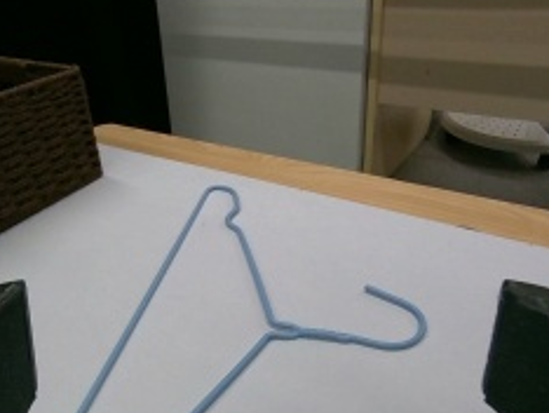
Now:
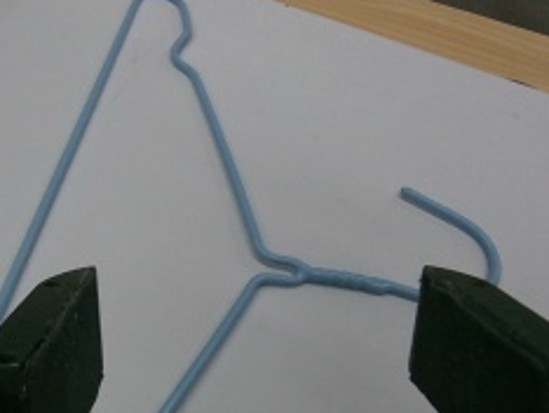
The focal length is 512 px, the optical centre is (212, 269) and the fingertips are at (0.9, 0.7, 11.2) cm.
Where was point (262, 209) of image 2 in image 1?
[275, 299]
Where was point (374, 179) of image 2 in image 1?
[349, 282]
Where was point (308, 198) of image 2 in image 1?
[305, 293]
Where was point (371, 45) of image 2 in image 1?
[358, 210]
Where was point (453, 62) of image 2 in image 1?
[413, 216]
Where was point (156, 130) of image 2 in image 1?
[213, 261]
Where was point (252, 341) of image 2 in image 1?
[261, 367]
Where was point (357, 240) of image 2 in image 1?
[334, 314]
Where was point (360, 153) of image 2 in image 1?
[341, 268]
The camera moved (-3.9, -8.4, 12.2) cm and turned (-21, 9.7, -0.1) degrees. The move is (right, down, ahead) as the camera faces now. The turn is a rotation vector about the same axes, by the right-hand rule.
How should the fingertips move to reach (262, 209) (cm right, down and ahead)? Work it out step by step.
In image 1: (275, 299)
Lens distortion: small
With the camera's turn undone = (275, 299) rotated by (21, -9.7, 0.1) degrees = (188, 106)
Shift in y = 106 - 209 = -103 px
Pixels from centre = 106 - 269 = -163 px
Depth = (focal length * move down - pixels from centre * move ahead) / shift = (512 * (-8.4) - (-163) * 12.2) / (-103) = (-4300.8 - (-1988.6)) / (-103) = -2312.2 / (-103) = 22.4 cm
Right of the camera = (x - centre x) * depth / focal length = (262 - 212) * 22.4 / 512 = 2.2 cm
Down from the camera = (y - centre y) * depth / focal length = (209 - 269) * 22.4 / 512 = -2.6 cm
Offset = (right, down, depth) - fingertips = (2.2, -2.6, 22.4) - (0.9, 0.7, 11.2) = (1.3, -3.3, 11.2) cm
Between the fingers? no
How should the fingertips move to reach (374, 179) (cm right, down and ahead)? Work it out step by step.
In image 1: (349, 282)
Lens distortion: small
With the camera's turn undone = (349, 282) rotated by (21, -9.7, 0.1) degrees = (264, 90)
Shift in x = 264 - 374 = -110 px
Pixels from centre = 264 - 212 = 52 px
Depth = (focal length * move right - pixels from centre * move ahead) / shift = (512 * (-3.9) - 52 * 12.2) / (-110) = (-1996.8 - 634.4) / (-110) = -2631.2 / (-110) = 23.9 cm
Right of the camera = (x - centre x) * depth / focal length = (374 - 212) * 23.9 / 512 = 7.6 cm
Down from the camera = (y - centre y) * depth / focal length = (179 - 269) * 23.9 / 512 = -4.2 cm
Offset = (right, down, depth) - fingertips = (7.6, -4.2, 23.9) - (0.9, 0.7, 11.2) = (6.7, -4.9, 12.7) cm
Between the fingers? no
